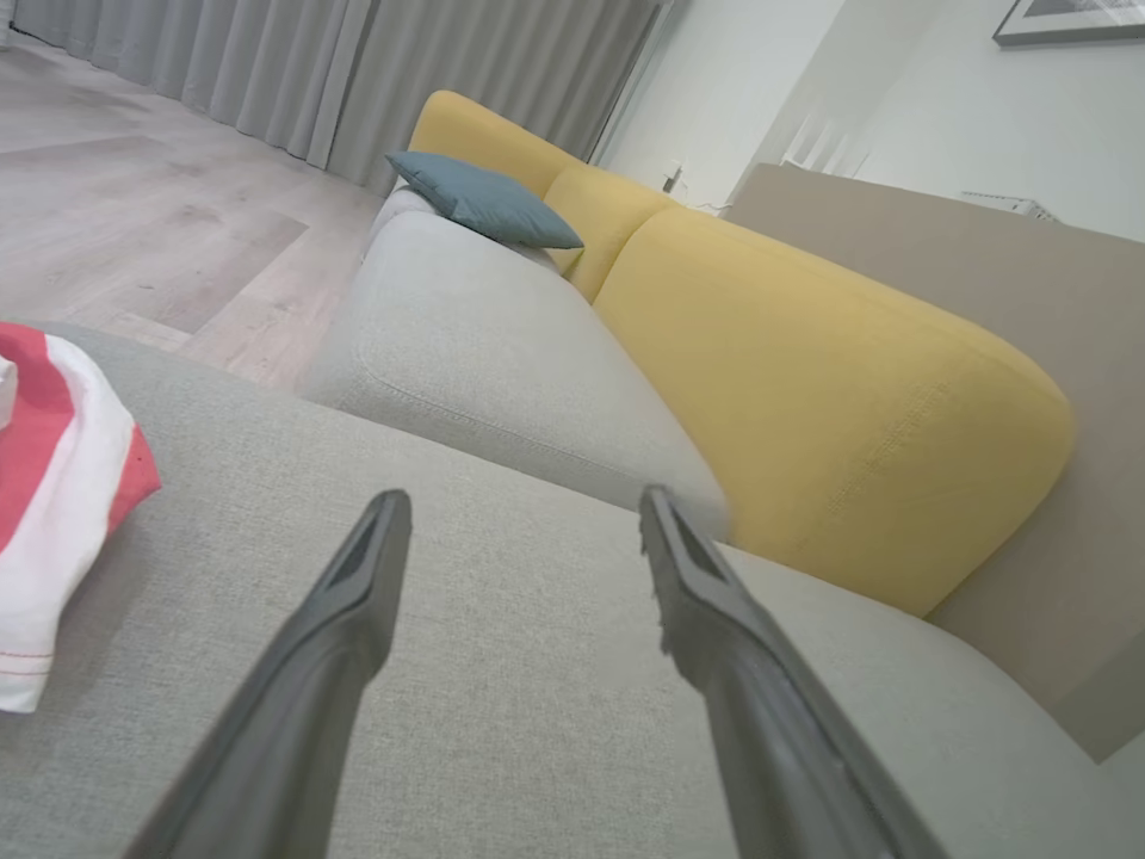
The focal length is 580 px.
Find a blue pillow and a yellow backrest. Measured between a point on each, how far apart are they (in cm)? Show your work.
Blue pillow: at (476, 195), depth ~ 163.1 cm
Yellow backrest: at (879, 425), depth ~ 69.5 cm
Gap in the image plane ~ 89.2 cm
Depth gap = 163.1 - 69.5 = 93.6 cm
Straight-line distance = sqrt(gap in the image plane**2 + depth gap**2) = sqrt(89.2**2 + 93.6**2) = 129.3 cm
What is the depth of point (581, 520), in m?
0.467
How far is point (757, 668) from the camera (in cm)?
6.8
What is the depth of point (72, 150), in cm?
174.2
